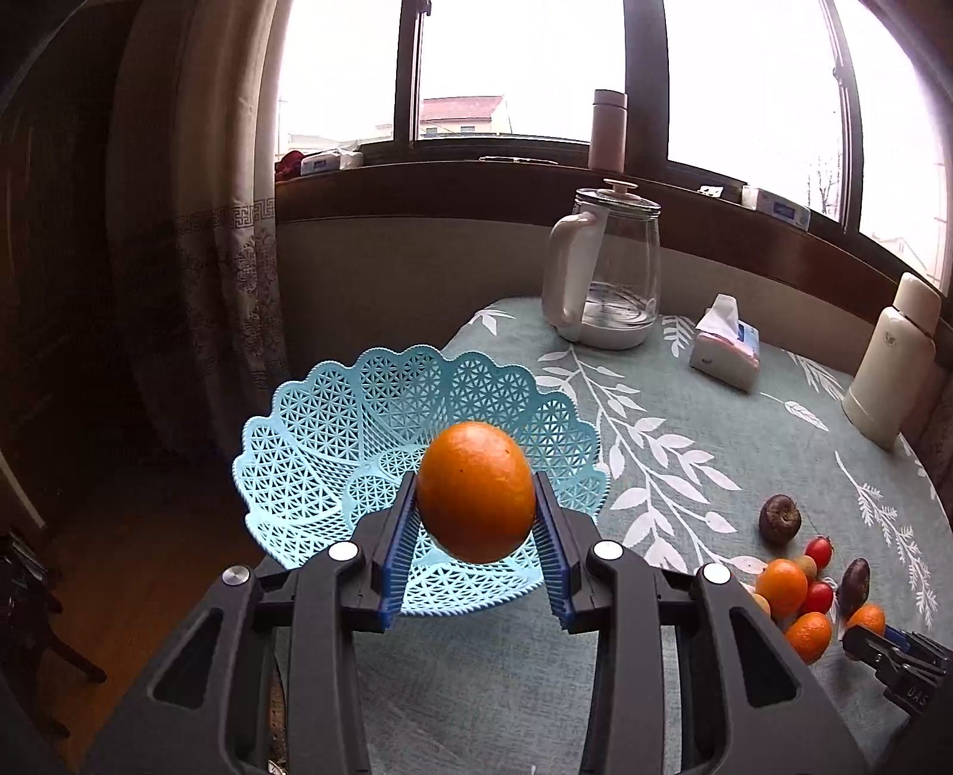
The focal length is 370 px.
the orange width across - 1.4 inches
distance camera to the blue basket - 9.7 inches
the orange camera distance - 3.7 inches
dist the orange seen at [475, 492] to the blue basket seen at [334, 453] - 7.2 inches
